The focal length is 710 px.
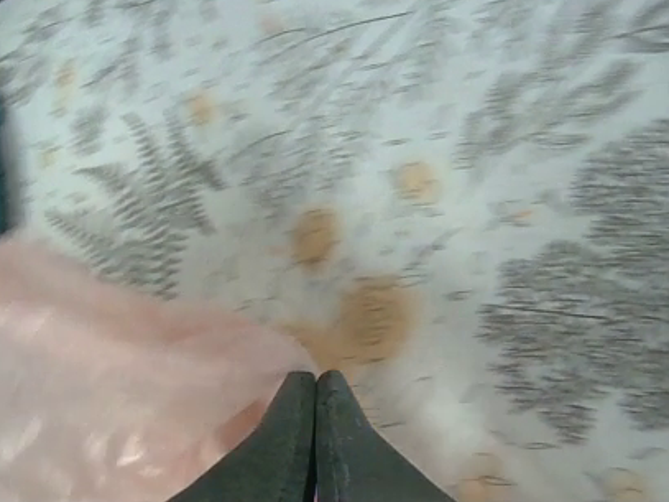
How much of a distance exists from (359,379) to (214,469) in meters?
0.167

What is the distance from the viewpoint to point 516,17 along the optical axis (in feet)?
0.742

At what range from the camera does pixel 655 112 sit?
20.2 cm

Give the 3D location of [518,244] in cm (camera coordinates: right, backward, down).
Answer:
(5.7, -22.2, -0.2)

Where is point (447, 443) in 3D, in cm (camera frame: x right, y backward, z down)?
(3.7, -23.3, 6.4)

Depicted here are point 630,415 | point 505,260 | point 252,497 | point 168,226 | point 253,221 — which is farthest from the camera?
point 168,226

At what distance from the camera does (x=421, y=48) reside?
0.244 meters

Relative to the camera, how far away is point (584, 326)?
210 millimetres

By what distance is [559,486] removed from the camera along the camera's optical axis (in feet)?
0.696

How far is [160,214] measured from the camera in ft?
1.027

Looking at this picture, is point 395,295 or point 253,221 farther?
point 253,221

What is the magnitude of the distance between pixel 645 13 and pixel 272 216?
14.3cm

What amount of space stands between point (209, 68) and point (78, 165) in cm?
9.3

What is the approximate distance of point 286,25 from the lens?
10.89 inches

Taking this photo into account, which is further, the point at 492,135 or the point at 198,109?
the point at 198,109

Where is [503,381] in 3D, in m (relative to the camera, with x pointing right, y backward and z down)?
(0.053, -0.223, 0.041)

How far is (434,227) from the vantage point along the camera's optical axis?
0.239m

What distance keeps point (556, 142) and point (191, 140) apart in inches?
6.06

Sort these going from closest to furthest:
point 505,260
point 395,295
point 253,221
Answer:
point 505,260
point 395,295
point 253,221

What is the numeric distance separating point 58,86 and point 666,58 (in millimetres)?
278

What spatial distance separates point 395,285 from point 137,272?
133 mm

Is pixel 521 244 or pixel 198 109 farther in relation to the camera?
pixel 198 109

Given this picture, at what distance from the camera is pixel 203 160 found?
29.9 cm
